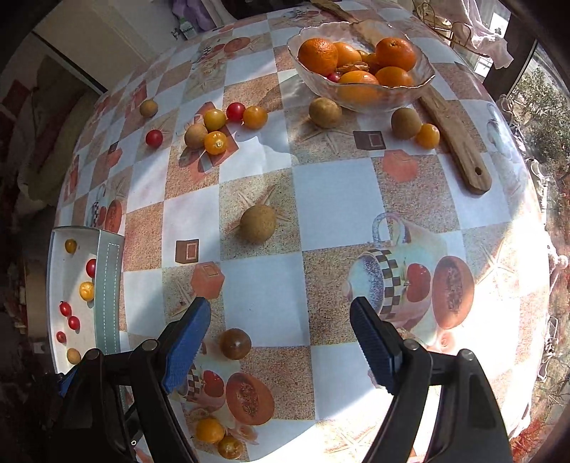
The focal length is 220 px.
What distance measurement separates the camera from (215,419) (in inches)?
5.66

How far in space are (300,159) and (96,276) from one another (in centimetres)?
22.1

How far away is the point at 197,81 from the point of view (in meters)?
0.220

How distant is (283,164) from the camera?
167mm

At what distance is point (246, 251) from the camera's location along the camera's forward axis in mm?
162

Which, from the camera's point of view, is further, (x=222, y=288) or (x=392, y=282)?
(x=222, y=288)

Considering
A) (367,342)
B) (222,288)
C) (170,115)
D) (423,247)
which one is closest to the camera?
(367,342)

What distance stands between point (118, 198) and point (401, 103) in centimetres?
31.1

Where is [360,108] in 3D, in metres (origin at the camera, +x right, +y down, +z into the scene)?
(0.064, -0.107, 0.141)

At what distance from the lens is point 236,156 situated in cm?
17.9

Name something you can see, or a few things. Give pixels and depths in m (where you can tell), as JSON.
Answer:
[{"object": "matte brown longan", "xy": [257, 223], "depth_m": 0.140}, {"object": "scalloped glass bowl", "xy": [424, 80]}, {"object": "dark shiny tomato", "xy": [235, 344], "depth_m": 0.133}]

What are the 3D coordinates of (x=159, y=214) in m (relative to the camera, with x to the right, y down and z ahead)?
(-0.118, -0.028, 0.191)

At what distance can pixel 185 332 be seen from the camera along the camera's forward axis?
0.080 meters

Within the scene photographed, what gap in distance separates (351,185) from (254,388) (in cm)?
17.2

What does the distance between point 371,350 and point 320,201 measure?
0.352 feet

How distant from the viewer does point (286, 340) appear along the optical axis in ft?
0.473

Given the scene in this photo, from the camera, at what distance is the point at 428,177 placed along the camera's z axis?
138 mm

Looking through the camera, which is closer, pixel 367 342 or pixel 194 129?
pixel 367 342
